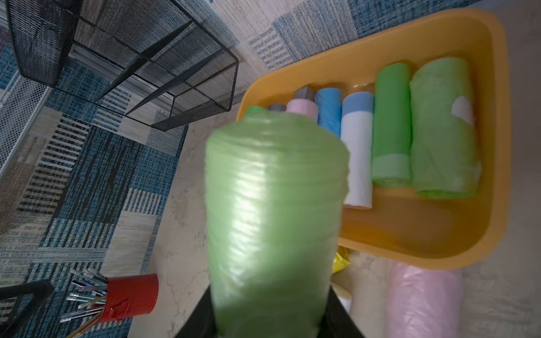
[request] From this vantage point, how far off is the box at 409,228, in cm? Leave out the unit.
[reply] 22.3
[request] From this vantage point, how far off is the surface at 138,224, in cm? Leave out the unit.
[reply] 64.4
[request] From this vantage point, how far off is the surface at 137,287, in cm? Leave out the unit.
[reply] 49.4
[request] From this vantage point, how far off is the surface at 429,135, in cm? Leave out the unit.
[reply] 19.5
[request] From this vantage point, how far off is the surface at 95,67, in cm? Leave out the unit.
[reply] 55.5
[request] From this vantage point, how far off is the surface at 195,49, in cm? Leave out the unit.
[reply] 45.9
